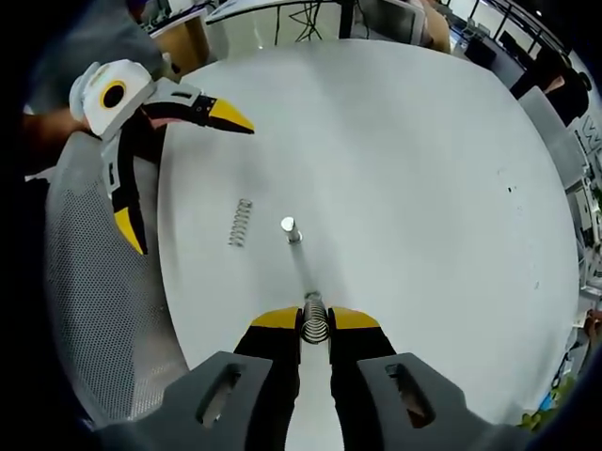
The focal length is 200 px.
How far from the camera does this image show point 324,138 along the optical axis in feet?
0.811

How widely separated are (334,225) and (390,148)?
0.448ft

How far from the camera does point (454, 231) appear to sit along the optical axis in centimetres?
21.2

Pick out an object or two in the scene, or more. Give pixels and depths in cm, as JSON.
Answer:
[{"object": "spring", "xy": [316, 324], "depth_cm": 10.1}]

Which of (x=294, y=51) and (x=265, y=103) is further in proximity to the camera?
(x=294, y=51)

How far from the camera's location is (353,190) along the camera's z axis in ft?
0.743

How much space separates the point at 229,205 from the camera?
0.223 metres

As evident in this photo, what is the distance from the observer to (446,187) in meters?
0.229

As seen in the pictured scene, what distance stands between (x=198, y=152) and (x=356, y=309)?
0.950 ft

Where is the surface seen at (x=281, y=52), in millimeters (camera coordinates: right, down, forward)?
(-61, -383, 324)

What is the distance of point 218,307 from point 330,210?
0.167 m

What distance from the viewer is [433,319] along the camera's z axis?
0.182 meters

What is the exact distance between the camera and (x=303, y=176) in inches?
9.12

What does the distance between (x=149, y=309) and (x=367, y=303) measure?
0.274 meters

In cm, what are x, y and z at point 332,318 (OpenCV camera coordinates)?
(1.2, 5.0, 9.5)

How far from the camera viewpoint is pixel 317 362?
17.4cm

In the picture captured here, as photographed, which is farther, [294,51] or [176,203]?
[294,51]

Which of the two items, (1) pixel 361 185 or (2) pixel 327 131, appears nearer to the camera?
(1) pixel 361 185
